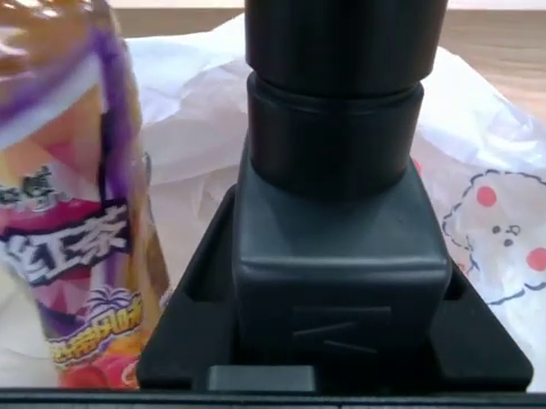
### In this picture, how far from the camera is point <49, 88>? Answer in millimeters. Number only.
105

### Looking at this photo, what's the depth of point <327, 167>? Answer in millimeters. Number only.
71

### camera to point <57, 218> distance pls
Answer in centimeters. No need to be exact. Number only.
12

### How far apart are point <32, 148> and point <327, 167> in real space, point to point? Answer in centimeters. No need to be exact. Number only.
9

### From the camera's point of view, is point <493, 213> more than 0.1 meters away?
yes

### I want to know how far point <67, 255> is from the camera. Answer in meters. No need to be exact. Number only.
0.13

